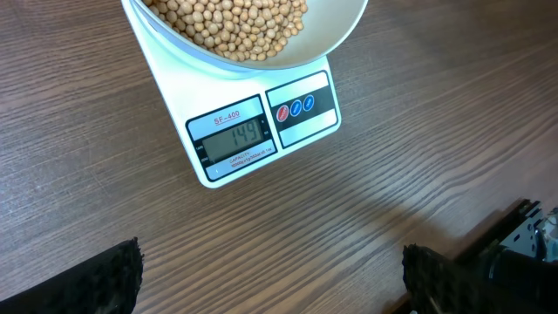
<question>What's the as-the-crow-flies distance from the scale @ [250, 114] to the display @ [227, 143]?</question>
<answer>about 0.031 m</answer>
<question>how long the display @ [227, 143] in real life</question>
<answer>about 0.050 m</answer>
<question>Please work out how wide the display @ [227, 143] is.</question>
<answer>about 0.020 m</answer>
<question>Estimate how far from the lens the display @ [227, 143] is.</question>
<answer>about 0.239 m</answer>
